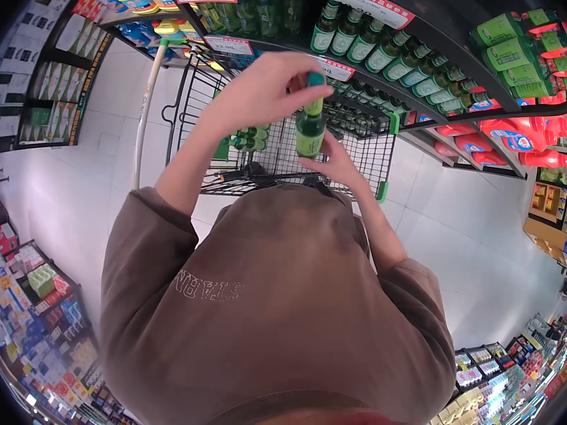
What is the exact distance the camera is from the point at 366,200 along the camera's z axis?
413 millimetres

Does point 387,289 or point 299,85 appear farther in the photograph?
point 387,289

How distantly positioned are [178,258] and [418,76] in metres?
0.63

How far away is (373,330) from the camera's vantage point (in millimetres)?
215

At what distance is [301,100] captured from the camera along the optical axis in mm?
218

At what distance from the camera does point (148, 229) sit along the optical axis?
233mm

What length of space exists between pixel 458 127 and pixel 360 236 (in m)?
0.81

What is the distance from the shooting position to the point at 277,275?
10.36 inches

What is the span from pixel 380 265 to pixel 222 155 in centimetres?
71.5

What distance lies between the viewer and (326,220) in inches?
16.44

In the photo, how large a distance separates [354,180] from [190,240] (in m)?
0.32

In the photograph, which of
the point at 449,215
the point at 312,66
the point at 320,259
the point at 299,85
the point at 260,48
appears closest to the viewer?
the point at 312,66

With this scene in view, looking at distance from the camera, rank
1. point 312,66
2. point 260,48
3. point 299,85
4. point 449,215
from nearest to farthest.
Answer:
1. point 312,66
2. point 299,85
3. point 260,48
4. point 449,215

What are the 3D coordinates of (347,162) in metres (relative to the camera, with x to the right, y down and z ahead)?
(0.126, -0.099, 0.412)

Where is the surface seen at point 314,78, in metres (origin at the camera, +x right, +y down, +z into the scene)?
(0.035, -0.156, 0.219)

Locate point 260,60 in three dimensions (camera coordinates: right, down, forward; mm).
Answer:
(-25, -158, 187)

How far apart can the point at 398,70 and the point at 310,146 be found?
1.073 ft

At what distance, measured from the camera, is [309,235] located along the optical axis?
0.36 meters

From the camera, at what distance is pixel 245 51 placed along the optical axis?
0.51 m

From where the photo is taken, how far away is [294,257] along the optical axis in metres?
0.30

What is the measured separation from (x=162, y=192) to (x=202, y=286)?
0.14 meters

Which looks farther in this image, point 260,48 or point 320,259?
point 260,48
